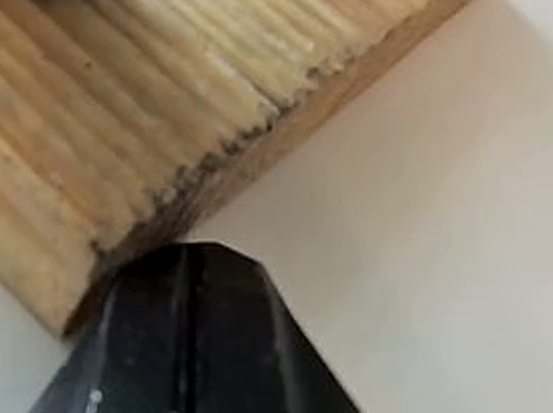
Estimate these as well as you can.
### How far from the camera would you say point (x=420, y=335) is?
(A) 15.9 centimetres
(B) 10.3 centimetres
(B) 10.3 centimetres

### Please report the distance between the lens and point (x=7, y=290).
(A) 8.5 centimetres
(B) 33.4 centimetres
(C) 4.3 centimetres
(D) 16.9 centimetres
(A) 8.5 centimetres

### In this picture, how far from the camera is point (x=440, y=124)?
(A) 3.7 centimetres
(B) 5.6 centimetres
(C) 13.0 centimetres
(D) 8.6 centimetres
(C) 13.0 centimetres

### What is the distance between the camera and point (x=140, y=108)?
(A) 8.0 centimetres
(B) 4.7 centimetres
(A) 8.0 centimetres

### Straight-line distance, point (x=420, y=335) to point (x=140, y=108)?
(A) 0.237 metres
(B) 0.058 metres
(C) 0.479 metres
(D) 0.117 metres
(B) 0.058 metres

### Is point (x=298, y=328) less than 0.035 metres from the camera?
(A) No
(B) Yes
(A) No

